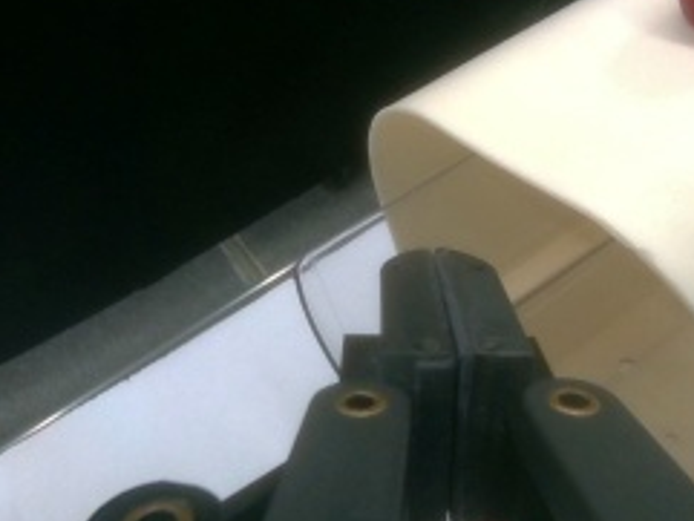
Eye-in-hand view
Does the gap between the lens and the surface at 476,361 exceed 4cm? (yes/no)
yes
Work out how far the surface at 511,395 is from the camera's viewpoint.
7.7cm
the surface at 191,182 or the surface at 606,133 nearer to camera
the surface at 606,133
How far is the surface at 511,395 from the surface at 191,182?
112.9cm
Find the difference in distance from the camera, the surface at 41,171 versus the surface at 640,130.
88.6cm
